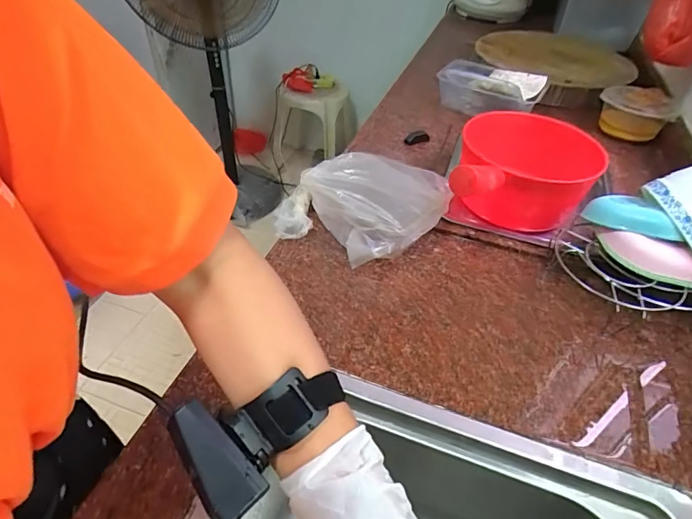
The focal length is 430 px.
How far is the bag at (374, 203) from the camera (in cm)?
58.4
